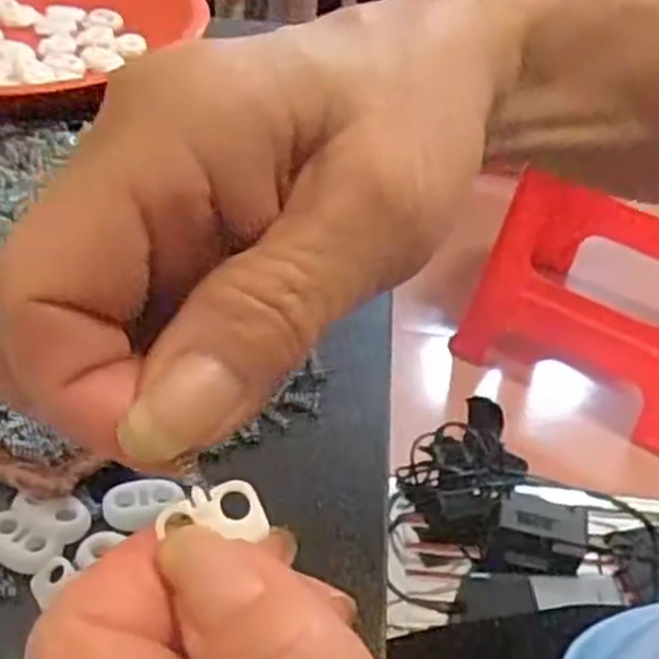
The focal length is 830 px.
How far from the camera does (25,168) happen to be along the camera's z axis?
351mm

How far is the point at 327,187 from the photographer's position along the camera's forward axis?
0.486 ft

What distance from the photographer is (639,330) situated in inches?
50.07

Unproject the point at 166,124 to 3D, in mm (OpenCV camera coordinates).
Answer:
(-27, -33, 138)

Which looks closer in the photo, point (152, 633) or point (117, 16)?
point (152, 633)

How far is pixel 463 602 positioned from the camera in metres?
0.688

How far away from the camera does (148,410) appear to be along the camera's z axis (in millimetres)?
136

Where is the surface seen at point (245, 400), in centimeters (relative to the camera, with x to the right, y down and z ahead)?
(-1.5, 1.2, 14.3)

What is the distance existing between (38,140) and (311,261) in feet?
0.864

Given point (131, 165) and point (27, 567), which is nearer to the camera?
point (131, 165)

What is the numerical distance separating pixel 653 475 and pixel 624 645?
128.0 cm

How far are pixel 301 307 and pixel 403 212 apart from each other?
25 mm

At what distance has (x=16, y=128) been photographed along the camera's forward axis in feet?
1.220

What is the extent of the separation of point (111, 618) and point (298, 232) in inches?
2.81

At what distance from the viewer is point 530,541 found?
0.701 m

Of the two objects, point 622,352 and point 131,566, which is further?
point 622,352

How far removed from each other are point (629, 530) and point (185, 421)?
0.738 meters

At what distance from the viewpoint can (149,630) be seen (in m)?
0.125

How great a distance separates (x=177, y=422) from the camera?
0.137 m

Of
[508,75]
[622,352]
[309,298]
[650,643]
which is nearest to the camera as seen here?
[309,298]

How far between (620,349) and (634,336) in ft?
0.094

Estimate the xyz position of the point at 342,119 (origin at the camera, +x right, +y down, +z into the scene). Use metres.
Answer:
(0.002, -0.037, 0.150)

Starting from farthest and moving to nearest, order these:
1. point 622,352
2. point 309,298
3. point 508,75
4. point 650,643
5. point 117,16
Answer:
point 622,352 > point 117,16 > point 650,643 > point 508,75 > point 309,298
